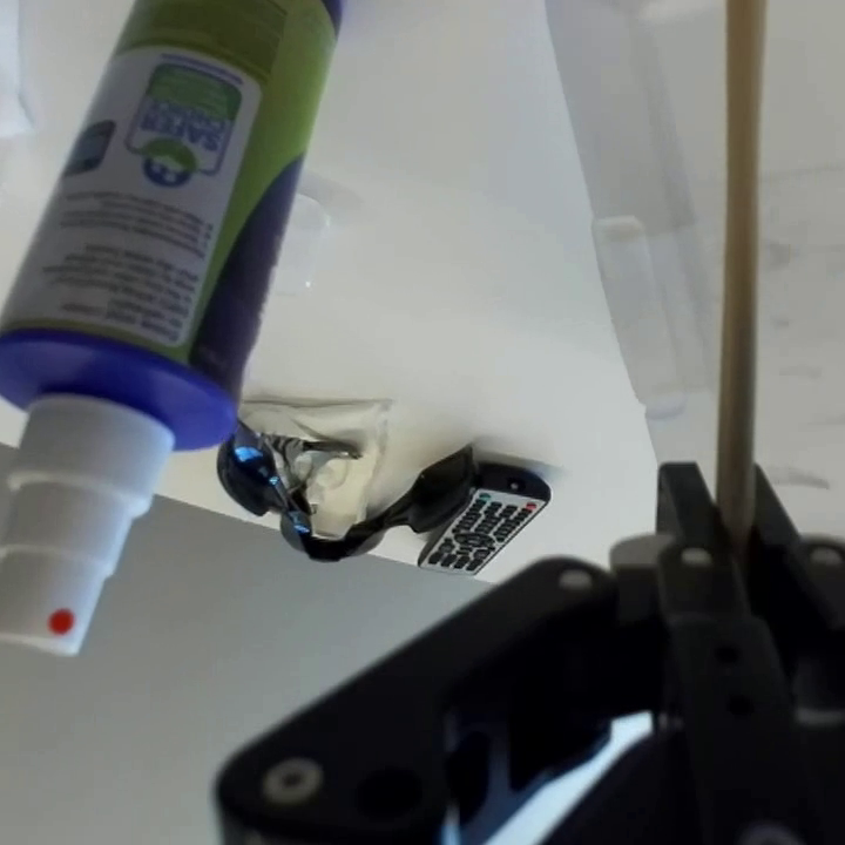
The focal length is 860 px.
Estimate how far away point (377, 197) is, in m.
0.331
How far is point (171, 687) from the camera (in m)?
1.636
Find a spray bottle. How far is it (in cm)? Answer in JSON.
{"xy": [119, 347], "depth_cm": 16.9}
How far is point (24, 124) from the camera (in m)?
0.307
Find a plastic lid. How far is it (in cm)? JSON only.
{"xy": [93, 450], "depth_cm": 17.1}
